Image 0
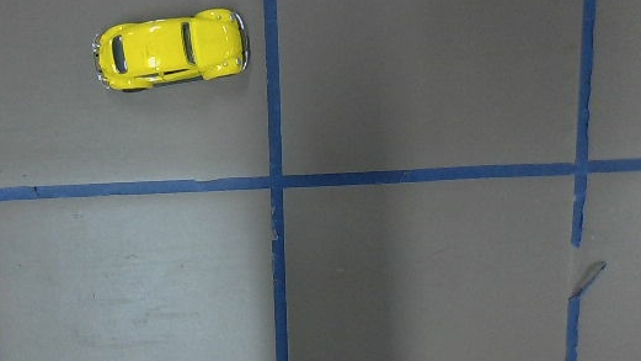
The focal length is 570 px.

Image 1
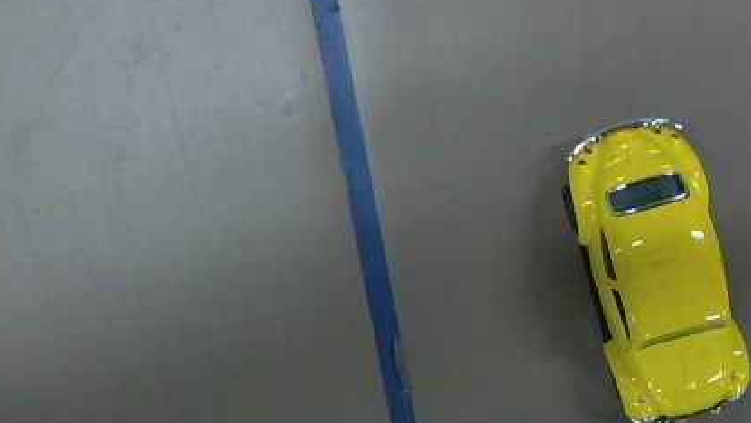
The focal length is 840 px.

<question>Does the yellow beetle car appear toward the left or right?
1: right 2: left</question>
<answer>1</answer>
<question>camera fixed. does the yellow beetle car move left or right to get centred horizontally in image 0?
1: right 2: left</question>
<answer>1</answer>
